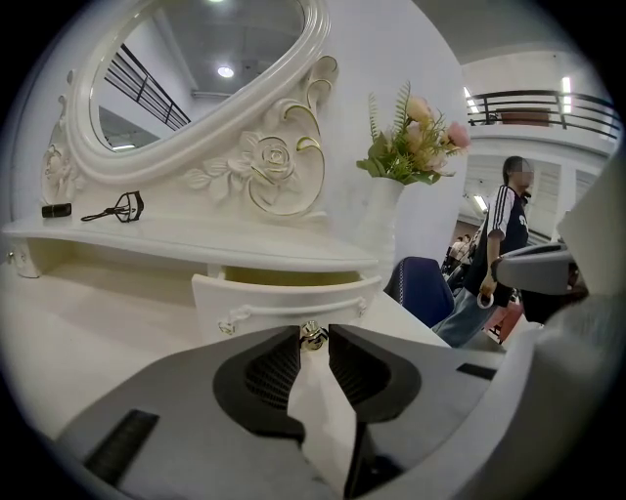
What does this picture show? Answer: A fisheye view of a gripper at the knob of a slightly open drawer on an ornate white dressing table, with a mirror, a vase of flowers and a person walking in the background.
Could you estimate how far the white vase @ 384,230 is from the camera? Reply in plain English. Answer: The distance from the camera to the white vase @ 384,230 is 217 mm.
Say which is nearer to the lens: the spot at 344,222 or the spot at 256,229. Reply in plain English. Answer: Comparing the spot at 344,222 with the spot at 256,229, the nearer to the camera is the spot at 256,229.
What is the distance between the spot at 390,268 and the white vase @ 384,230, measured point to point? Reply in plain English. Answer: The real-world distance between the spot at 390,268 and the white vase @ 384,230 is approximately 64 mm.
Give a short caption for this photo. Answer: Robot gripper at a white vanity drawer
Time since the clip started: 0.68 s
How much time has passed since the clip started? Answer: 0.68 s
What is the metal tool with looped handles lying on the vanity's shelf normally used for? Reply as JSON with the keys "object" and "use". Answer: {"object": "eyelash curler", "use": "curling the eyelashes"}
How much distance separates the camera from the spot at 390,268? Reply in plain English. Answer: In camera coordinates, the spot at 390,268 has a depth of 230 mm.
